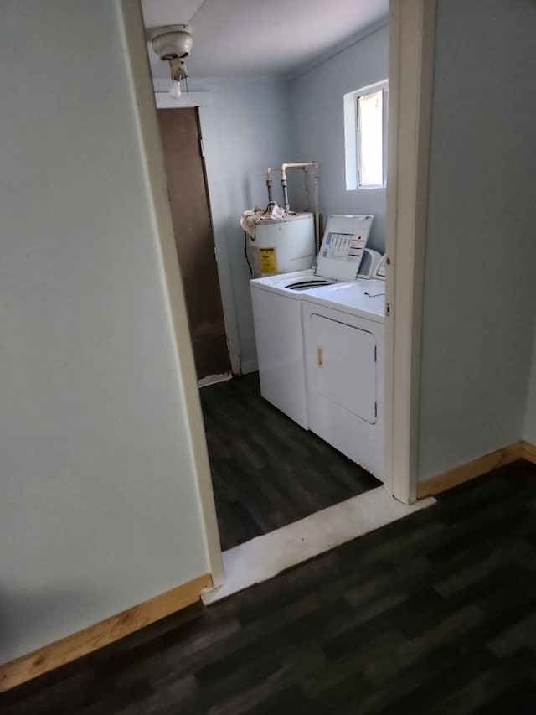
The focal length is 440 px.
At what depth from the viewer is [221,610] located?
5.15ft

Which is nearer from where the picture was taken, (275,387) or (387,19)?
(387,19)

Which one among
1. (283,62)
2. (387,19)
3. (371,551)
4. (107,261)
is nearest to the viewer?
(107,261)

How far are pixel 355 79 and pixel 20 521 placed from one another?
2.78 metres

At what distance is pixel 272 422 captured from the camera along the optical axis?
9.32ft

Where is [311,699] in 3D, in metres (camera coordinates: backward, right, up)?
(-1.27, 0.12, -0.97)

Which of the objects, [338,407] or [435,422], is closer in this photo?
[435,422]

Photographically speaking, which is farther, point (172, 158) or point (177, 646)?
point (172, 158)

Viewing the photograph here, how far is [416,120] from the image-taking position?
146cm

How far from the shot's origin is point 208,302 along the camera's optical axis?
135 inches

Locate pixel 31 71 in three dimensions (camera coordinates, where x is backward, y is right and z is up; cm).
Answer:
(-105, -56, 67)

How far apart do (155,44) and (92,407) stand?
1.91 metres

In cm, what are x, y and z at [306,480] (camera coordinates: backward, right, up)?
(-223, 19, -62)

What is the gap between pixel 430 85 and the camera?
57.0 inches

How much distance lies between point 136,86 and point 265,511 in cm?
170

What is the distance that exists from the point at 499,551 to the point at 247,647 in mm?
1009

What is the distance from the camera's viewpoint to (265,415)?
116 inches

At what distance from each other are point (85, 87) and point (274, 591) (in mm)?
1673

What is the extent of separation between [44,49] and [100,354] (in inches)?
29.6

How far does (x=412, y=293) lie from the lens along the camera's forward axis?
1.64m

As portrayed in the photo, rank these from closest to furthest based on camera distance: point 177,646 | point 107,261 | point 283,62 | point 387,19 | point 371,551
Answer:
point 107,261
point 177,646
point 371,551
point 387,19
point 283,62

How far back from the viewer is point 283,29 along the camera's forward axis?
2221 mm

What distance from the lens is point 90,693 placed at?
1.35 m
